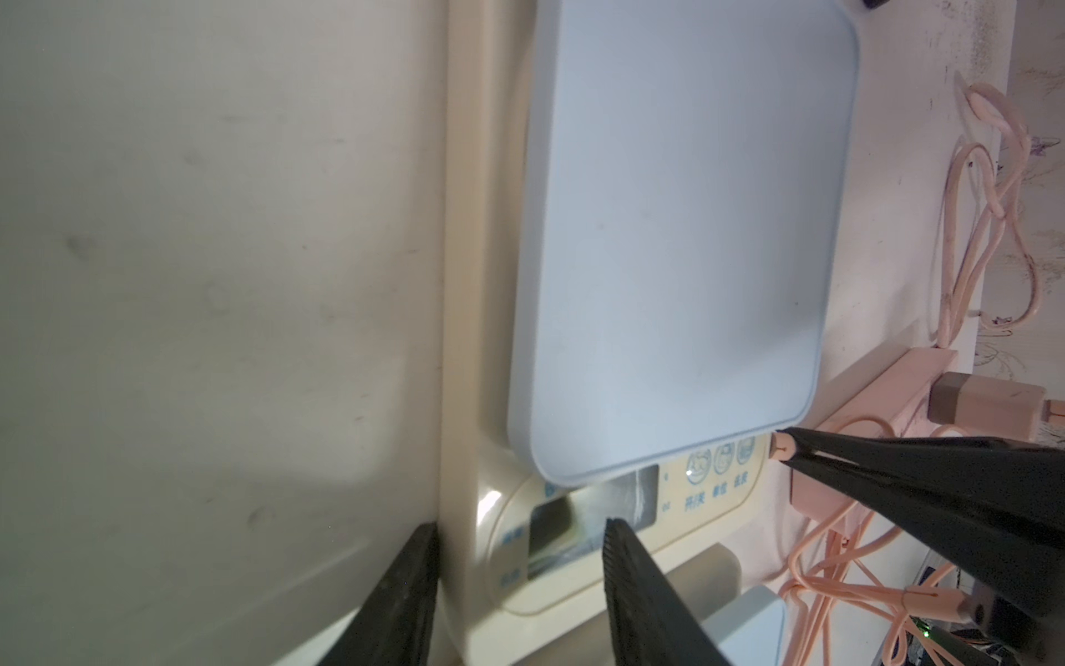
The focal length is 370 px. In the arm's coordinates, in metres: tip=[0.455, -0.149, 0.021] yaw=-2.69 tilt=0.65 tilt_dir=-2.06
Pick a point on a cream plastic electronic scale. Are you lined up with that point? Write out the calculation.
Cream plastic electronic scale: pixel (649, 128)
Spot straight below the gripper: (526, 539)
Offset right in the picture: about 0.017 m
Offset up in the picture: about 0.091 m
Picture right, in the arm's axes = (cos(yaw), sin(yaw)) = (cos(-2.69), sin(-2.69)) = (-0.900, -0.436)
Picture up, in the arm's axes = (-sin(yaw), cos(yaw)) = (0.436, -0.900)
Move = offset right * picture right + offset up * picture up = 0.017 * (-0.900, -0.436) + 0.091 * (0.436, -0.900) = (0.024, -0.089) m
New position = tip + move = (0.455, -0.149) + (0.024, -0.089) = (0.479, -0.238) m
Length of the move = sqrt(0.024^2 + (-0.089)^2) = 0.092 m
Lined up (within 0.02 m)? 0.092 >= 0.02, so no
